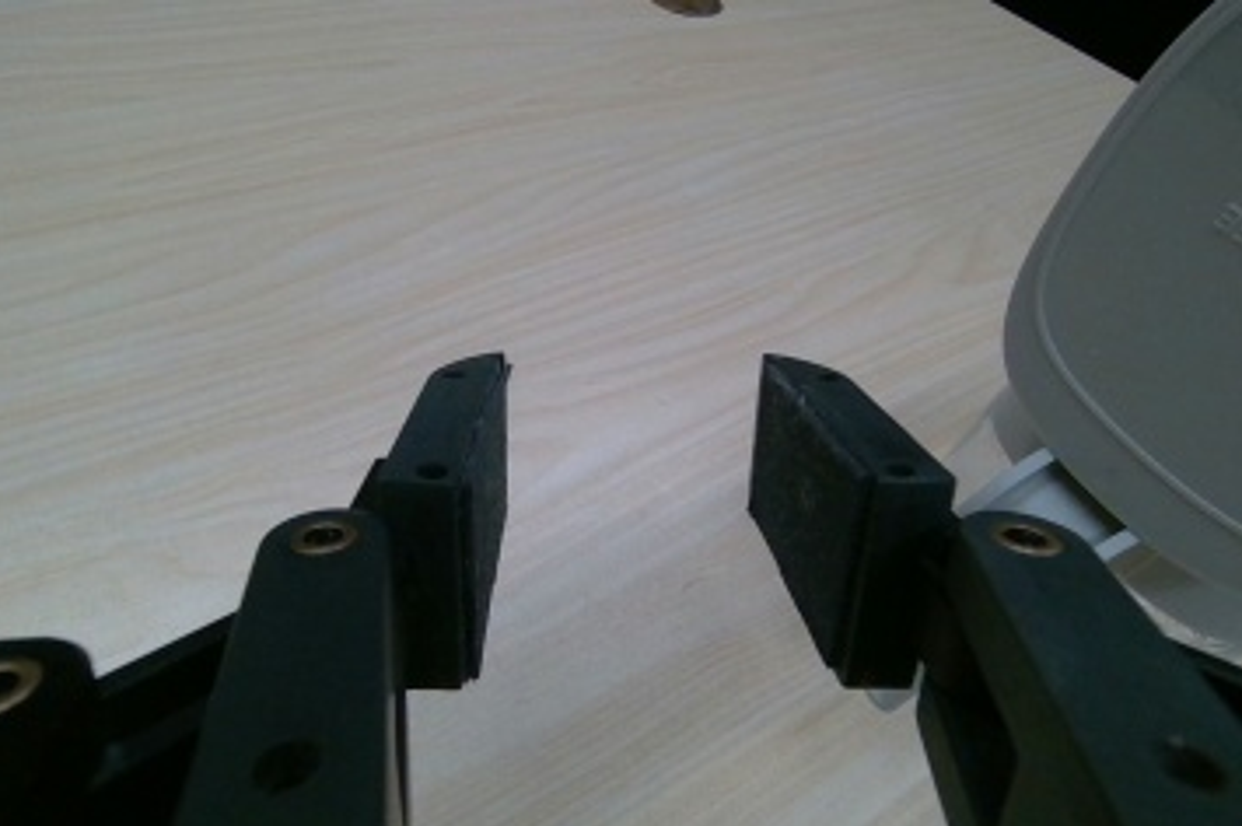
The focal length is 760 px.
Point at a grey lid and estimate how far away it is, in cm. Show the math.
Location: (1191, 316)
Endpoints: (1165, 50), (1165, 554)
Span in the image = 554 - 50 = 504 px
Real span ~ 7.7 cm
Depth = focal length * real span / span in the image = 760 * 7.7 / 504 = 11.6 cm
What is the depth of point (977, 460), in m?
0.179
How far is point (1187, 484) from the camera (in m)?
0.117
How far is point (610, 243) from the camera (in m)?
0.308
